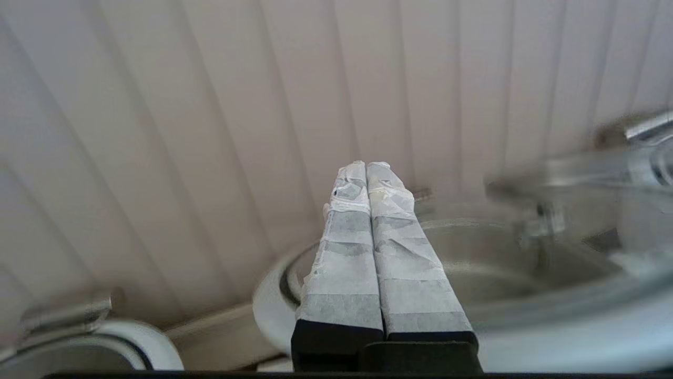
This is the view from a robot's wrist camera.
[request] camera to the spot at 234,188 longer than camera to the spot at 87,117? Return a boolean.
[reply] True
[request] Please report the distance between the lens and the spot at 392,126. Use a full sentence.
[reply] From where the picture was taken, the spot at 392,126 is about 45.4 cm away.
[request] What's the z-distance of the spot at 326,112 from the camera? Use a full sentence.
[reply] Relative to the camera, the spot at 326,112 sits at a depth of 42.3 cm.
[request] Is the gap between the camera and the spot at 638,58 smaller than 36 cm? Return a boolean.
[reply] False
[request] Depth to the spot at 63,27, please. Tell me briefly.
[reply] The depth at the spot at 63,27 is 32.0 cm.
[request] Distance between the spot at 63,27 and the spot at 638,58 please
Use a full sentence.
[reply] Between the spot at 63,27 and the spot at 638,58, the distance is 72.1 cm.
[request] Check: the spot at 470,82 nearer than 20 cm to camera? Return a boolean.
[reply] False
